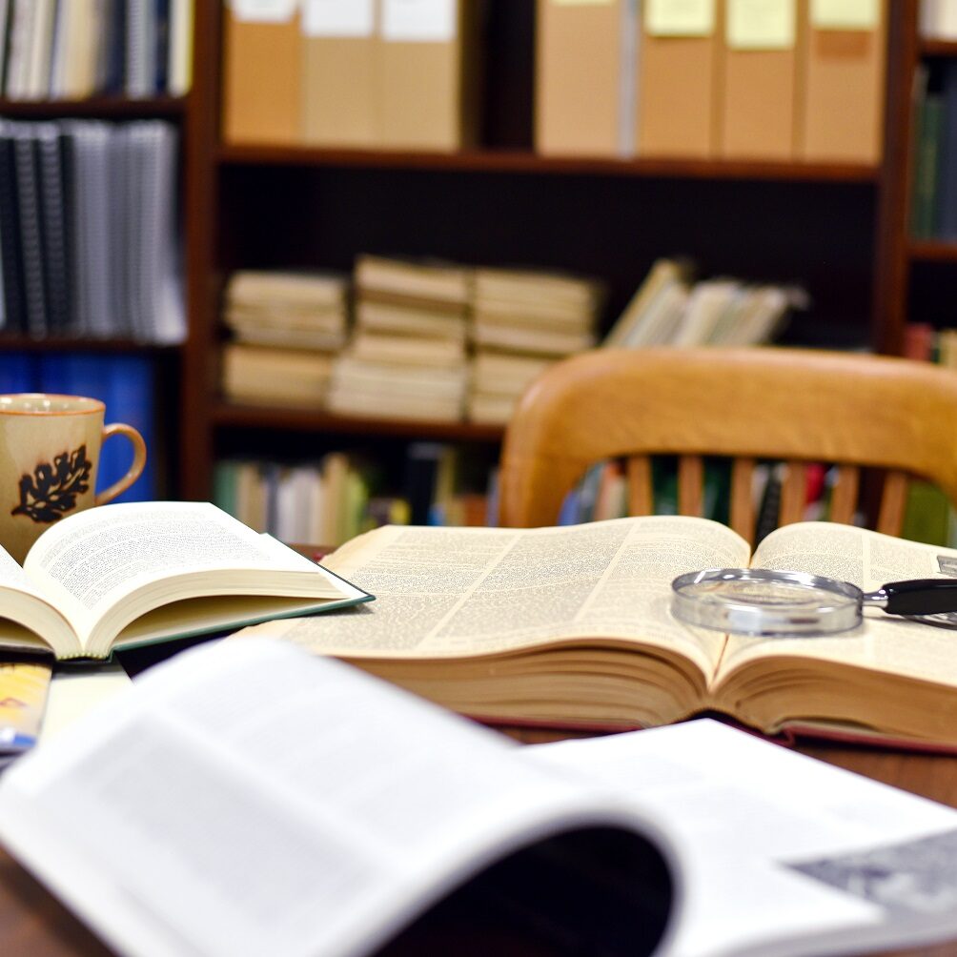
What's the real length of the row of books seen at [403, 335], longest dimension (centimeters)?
It's about 48.8 cm long.

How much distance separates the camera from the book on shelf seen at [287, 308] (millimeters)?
2726 mm from the camera.

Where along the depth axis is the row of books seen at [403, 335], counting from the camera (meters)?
Maybe 2.710 m.

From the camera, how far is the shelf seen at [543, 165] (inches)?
Close to 101.8 in.

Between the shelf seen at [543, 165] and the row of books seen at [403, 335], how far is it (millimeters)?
It comes to 302 mm.

